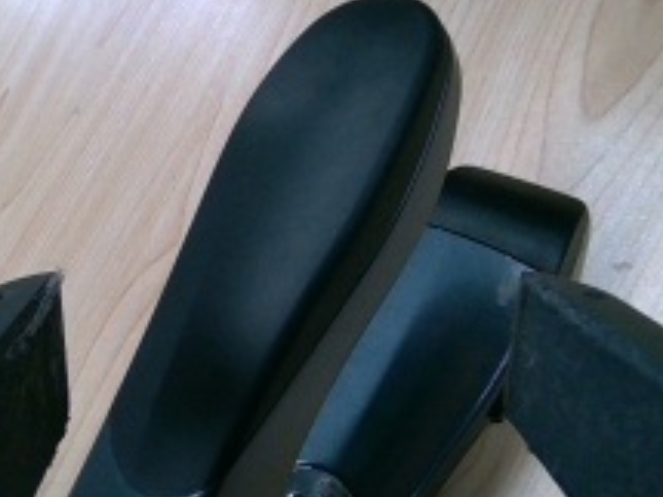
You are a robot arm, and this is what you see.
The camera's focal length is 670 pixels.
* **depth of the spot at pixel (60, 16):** 337 millimetres
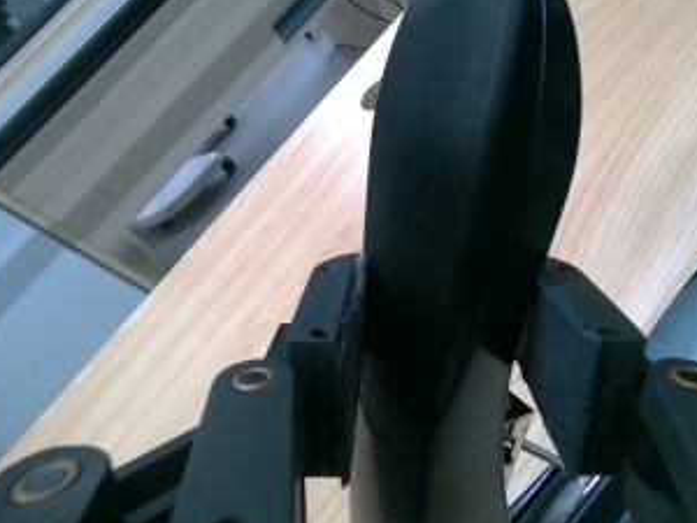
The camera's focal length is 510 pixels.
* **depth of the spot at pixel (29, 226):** 1265 millimetres
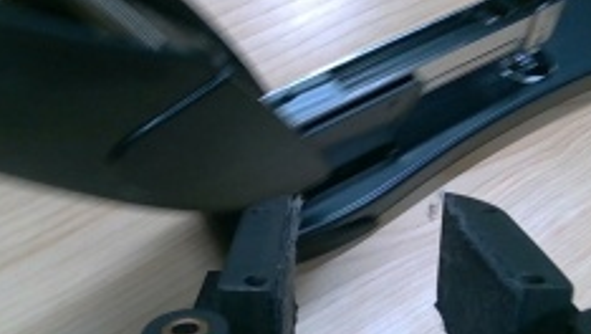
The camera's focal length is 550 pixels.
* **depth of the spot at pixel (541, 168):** 203 millimetres
